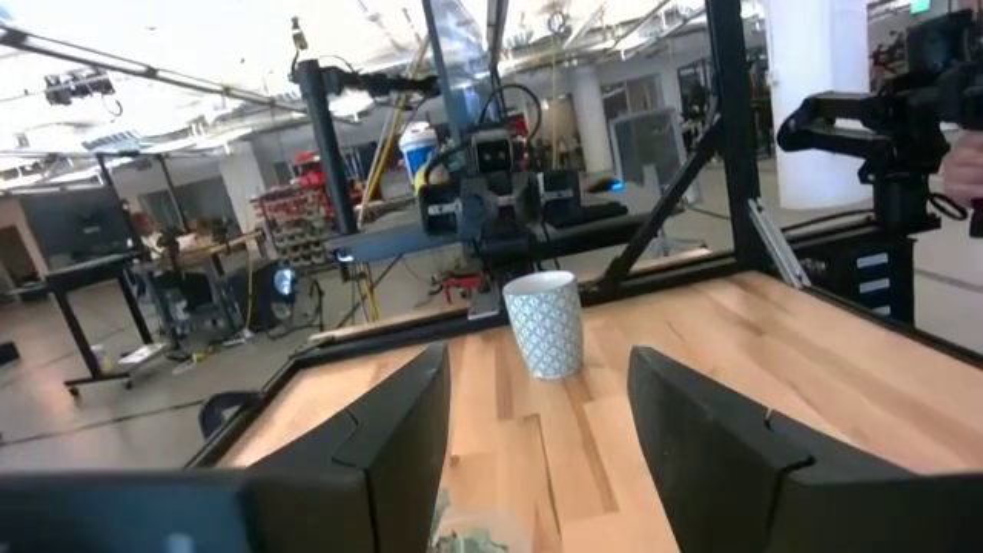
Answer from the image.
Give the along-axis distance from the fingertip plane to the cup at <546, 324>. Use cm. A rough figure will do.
36

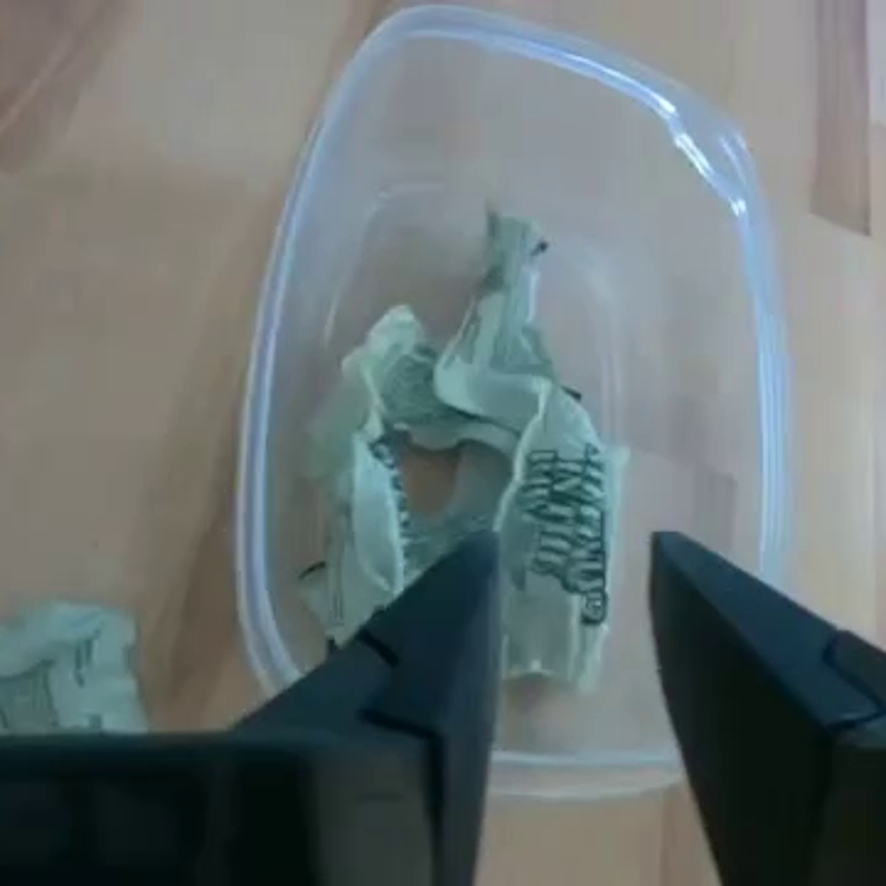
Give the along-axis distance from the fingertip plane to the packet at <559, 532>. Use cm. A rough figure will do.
4

